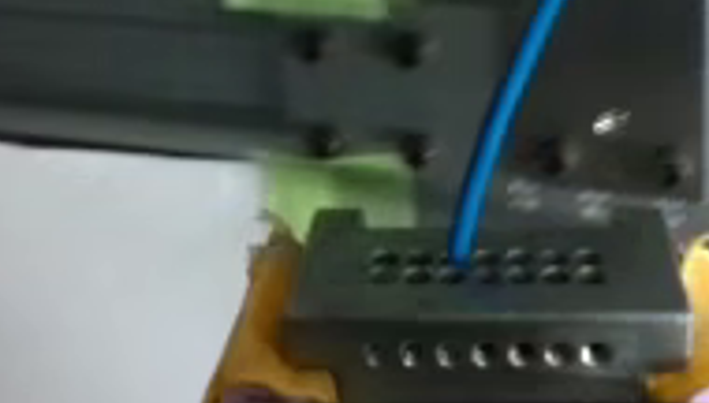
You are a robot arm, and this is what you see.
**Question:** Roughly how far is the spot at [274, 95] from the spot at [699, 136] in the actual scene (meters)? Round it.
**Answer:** I get 0.13 meters.

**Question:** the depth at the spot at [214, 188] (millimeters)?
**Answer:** Looks like 355 millimeters.

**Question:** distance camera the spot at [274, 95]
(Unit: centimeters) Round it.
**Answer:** Roughly 34 centimeters.

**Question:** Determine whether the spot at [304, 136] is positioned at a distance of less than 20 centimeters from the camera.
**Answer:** no

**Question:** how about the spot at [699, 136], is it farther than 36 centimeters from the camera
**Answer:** no

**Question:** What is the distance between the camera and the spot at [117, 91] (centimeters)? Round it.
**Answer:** I'd estimate 36 centimeters.

